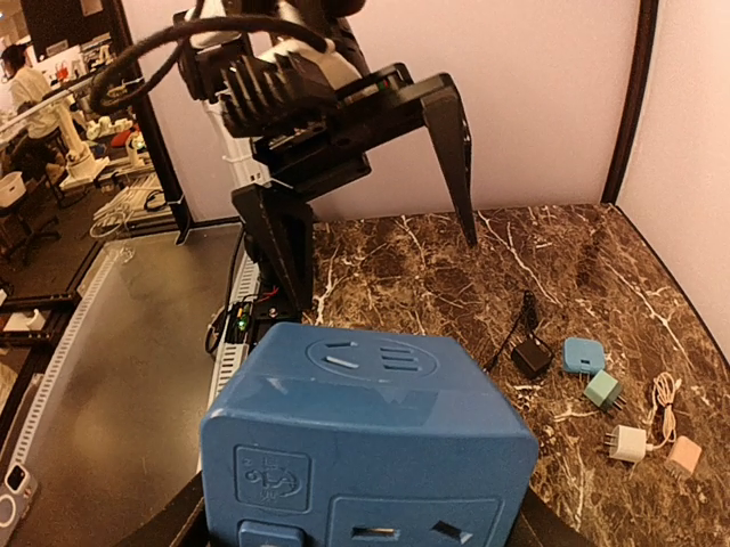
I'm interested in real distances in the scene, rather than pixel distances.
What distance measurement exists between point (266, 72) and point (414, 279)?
0.556 meters

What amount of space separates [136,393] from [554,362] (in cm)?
63.4

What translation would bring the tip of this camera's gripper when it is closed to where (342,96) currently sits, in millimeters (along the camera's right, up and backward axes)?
(-7, 147, -100)

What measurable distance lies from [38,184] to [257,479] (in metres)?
3.910

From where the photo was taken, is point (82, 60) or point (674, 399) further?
point (82, 60)

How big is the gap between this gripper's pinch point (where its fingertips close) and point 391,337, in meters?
0.038

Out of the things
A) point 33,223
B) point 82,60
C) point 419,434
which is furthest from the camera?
point 82,60

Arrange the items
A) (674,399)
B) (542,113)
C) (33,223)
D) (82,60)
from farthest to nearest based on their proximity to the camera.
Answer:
(82,60) → (33,223) → (542,113) → (674,399)

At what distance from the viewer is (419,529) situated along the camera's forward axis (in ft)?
0.205

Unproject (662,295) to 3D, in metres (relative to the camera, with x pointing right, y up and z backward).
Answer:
(0.563, -0.038, -0.563)

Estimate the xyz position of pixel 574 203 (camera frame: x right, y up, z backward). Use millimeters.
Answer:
(539, 175, -846)

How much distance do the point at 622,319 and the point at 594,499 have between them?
12.26 inches

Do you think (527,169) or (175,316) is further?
(527,169)

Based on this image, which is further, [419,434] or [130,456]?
[130,456]

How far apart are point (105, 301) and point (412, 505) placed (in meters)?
0.816

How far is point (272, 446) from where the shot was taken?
60 millimetres

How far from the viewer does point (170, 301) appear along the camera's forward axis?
0.673 meters

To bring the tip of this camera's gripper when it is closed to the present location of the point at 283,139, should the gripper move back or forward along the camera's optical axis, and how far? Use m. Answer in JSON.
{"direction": "forward", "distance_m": 0.123}

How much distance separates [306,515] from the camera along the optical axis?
0.062 m

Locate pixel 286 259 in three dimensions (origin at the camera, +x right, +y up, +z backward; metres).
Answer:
(-0.041, 0.009, -0.237)

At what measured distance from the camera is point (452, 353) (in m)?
0.099

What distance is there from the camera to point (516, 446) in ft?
0.199

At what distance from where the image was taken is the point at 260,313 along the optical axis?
622 mm

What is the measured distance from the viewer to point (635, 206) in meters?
0.725

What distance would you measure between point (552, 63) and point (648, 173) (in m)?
0.320

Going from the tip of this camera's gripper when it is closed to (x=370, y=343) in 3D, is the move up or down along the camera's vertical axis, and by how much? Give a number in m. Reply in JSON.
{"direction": "up", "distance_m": 0.034}

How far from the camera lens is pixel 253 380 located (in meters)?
0.072
